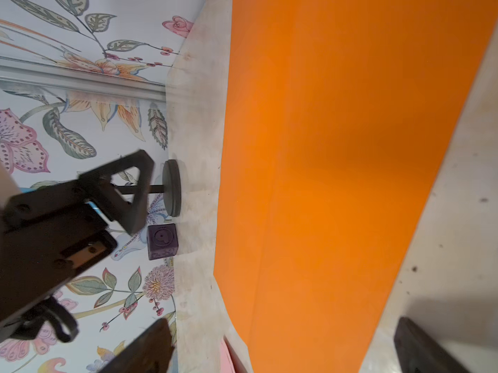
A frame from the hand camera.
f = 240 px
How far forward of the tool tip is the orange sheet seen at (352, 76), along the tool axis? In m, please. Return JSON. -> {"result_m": 0.057}
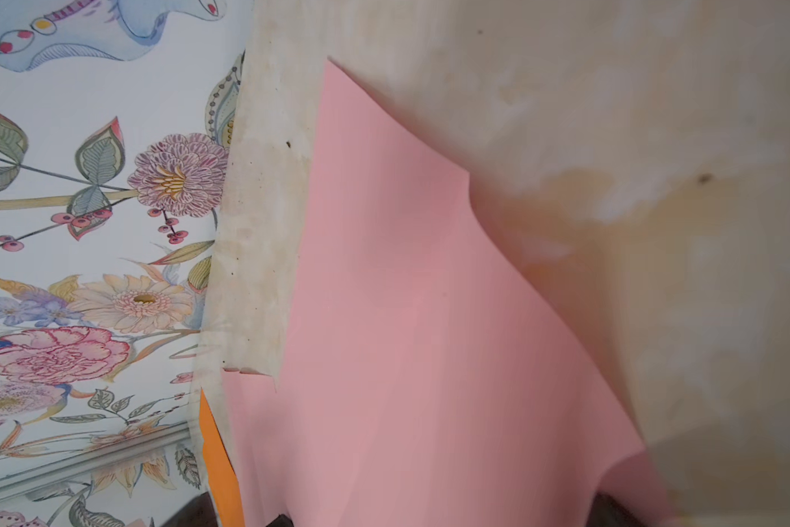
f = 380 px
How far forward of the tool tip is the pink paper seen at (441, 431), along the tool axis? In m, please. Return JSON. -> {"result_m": 0.047}
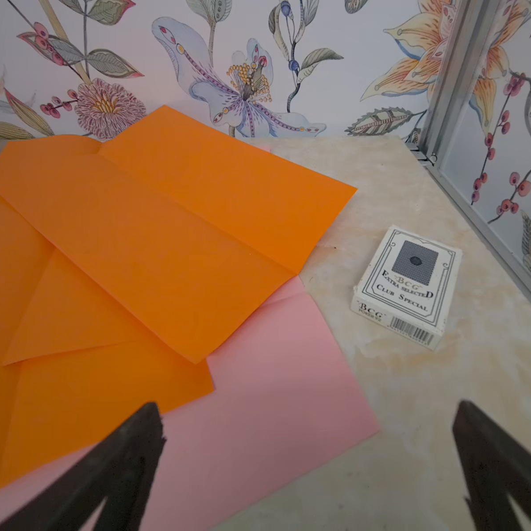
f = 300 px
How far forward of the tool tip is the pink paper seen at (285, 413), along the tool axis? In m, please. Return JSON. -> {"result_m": 0.055}
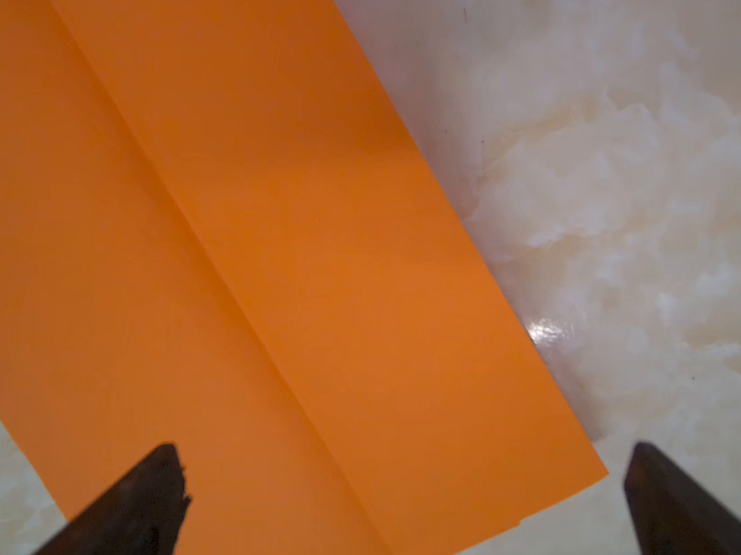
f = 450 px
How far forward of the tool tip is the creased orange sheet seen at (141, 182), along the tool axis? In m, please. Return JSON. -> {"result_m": 0.121}
